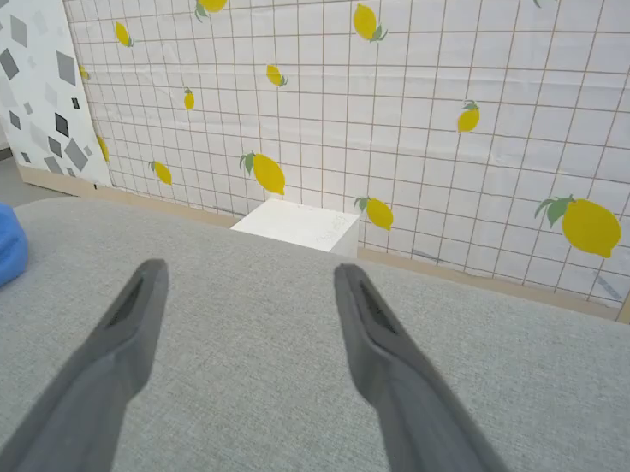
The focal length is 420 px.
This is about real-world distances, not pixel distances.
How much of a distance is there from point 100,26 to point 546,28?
36.07 inches

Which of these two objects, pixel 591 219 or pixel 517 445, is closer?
pixel 517 445

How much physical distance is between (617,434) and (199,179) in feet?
3.17

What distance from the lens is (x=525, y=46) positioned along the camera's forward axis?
2.158ft

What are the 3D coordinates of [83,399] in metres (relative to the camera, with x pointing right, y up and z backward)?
(-0.038, -0.027, -0.064)

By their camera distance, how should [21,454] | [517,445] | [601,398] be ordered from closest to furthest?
[21,454], [517,445], [601,398]

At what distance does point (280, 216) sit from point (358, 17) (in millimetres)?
398

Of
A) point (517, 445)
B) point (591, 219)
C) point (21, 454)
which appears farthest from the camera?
point (591, 219)

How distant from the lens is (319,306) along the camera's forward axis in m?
0.31

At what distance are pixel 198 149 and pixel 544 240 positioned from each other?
2.392ft

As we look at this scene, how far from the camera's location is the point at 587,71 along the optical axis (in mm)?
642

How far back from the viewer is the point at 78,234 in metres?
0.40

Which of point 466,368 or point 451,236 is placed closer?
point 466,368

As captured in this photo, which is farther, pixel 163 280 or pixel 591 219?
pixel 591 219

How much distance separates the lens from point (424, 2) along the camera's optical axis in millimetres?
680

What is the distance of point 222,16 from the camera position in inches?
32.20

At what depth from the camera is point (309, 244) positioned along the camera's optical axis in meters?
0.80

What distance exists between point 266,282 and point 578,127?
571mm

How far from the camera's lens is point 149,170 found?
1.12 m

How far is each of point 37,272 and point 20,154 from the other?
1361 mm

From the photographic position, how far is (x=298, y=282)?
33.5cm

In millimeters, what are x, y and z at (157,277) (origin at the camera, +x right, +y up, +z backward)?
(-37, -10, -97)

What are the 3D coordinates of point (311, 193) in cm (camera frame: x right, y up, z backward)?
(-0.9, 9.1, -92.9)
